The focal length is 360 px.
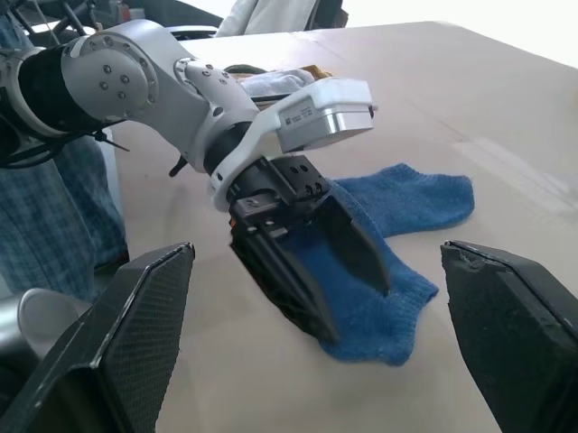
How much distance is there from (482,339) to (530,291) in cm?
1.7

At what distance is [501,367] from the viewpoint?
0.072m

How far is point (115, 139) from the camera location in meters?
0.393

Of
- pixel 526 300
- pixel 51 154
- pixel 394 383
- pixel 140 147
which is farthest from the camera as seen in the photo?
pixel 140 147

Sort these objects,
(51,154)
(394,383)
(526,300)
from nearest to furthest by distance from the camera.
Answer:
1. (526,300)
2. (394,383)
3. (51,154)

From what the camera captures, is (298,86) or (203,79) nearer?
(203,79)

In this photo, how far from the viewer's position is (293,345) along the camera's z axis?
21.5 centimetres

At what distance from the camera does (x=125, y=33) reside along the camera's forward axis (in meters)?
0.221

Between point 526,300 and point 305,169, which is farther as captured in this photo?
point 305,169

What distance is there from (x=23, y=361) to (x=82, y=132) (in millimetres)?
215

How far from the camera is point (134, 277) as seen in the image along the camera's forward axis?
0.073m

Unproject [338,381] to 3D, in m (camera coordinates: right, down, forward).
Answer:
(0.030, 0.094, 0.201)

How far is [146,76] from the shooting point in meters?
0.226

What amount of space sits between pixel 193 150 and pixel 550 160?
1.299ft

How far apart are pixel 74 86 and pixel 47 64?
0.025m

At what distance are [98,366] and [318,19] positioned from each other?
112.5cm

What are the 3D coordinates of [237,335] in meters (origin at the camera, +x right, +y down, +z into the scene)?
(-0.029, 0.074, 0.219)

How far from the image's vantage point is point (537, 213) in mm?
329

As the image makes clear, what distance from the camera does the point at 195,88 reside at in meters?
0.236

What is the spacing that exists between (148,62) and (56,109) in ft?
0.267

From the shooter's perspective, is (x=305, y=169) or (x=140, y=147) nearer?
(x=305, y=169)

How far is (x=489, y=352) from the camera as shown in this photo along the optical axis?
7.6 centimetres

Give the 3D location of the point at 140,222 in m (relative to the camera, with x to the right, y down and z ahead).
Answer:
(-0.119, 0.005, 0.294)
